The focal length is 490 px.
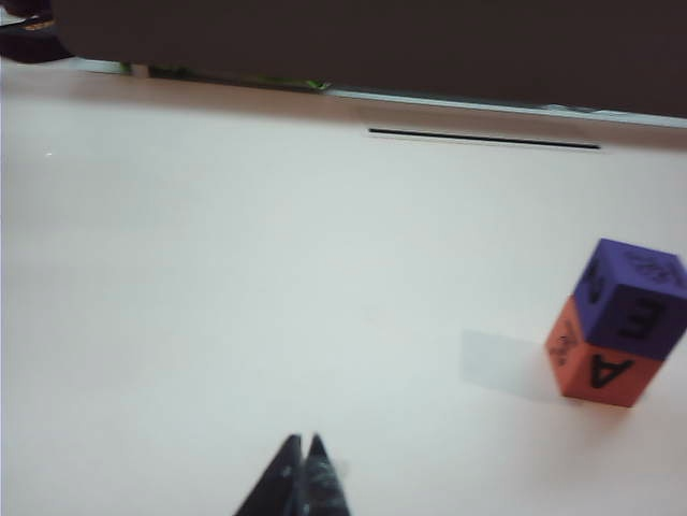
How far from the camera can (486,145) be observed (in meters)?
0.699

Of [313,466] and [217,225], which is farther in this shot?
[217,225]

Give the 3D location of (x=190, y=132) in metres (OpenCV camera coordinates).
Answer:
(-0.194, -0.151, 0.586)

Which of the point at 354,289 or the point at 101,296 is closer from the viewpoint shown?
the point at 101,296

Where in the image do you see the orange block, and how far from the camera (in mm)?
(596, 362), 321 mm

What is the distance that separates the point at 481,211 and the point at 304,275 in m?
0.238

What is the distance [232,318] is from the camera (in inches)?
13.87

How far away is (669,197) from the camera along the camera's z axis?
65.0cm

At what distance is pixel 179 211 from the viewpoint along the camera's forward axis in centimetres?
45.1

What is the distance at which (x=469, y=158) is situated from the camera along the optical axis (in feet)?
2.145

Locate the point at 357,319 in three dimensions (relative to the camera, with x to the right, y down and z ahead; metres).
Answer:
(0.004, 0.046, 0.371)

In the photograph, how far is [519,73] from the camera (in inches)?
30.72

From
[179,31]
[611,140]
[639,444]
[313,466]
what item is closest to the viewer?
[313,466]

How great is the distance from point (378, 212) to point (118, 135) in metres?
0.306

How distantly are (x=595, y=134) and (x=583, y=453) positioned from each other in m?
0.650

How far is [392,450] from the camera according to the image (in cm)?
28.7

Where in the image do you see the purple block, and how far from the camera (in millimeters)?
(632, 298), 288 millimeters

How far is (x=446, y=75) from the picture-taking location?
2.511ft

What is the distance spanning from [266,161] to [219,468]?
0.369 metres
